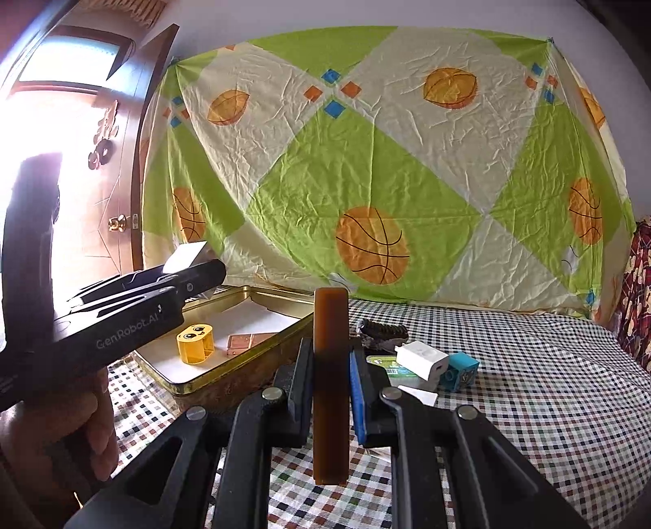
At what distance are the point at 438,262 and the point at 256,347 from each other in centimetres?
38.9

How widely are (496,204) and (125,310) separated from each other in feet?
1.86

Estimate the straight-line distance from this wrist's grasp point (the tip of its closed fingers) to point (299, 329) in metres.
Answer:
0.19

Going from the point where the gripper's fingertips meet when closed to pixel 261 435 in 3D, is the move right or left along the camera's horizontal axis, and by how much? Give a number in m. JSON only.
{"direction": "left", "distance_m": 0.020}

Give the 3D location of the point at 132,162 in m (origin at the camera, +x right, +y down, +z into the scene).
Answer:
(-0.696, -0.416, 0.607)

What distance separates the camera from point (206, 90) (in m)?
0.52

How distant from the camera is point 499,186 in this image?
400 mm

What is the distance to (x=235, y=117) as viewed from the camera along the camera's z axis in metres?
0.52

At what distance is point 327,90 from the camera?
45.2 cm

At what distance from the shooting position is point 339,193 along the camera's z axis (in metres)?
0.50

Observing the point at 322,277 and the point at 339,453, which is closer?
the point at 339,453

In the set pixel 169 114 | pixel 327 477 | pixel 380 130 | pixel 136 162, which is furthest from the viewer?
pixel 136 162

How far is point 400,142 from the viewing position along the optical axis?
441 mm

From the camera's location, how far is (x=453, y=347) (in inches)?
13.25

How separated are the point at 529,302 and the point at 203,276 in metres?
0.60

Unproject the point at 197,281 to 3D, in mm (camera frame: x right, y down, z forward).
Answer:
(-82, 1, 140)

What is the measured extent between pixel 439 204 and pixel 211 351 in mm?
474

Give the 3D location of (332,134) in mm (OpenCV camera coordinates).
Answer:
(8, -315, 473)

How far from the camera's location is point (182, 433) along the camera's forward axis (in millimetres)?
54

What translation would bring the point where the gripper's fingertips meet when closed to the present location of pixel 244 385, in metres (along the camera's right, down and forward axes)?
(-0.086, 0.069, 0.096)

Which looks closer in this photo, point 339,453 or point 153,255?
point 339,453

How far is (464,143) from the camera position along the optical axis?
0.40m

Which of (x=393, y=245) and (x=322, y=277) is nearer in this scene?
(x=393, y=245)

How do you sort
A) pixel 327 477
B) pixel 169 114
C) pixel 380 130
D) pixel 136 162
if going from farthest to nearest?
pixel 136 162
pixel 169 114
pixel 380 130
pixel 327 477

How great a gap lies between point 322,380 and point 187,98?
2.872 feet

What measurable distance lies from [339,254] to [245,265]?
256mm

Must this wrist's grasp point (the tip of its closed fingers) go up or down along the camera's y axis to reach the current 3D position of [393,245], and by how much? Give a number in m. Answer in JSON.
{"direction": "up", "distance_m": 0.107}
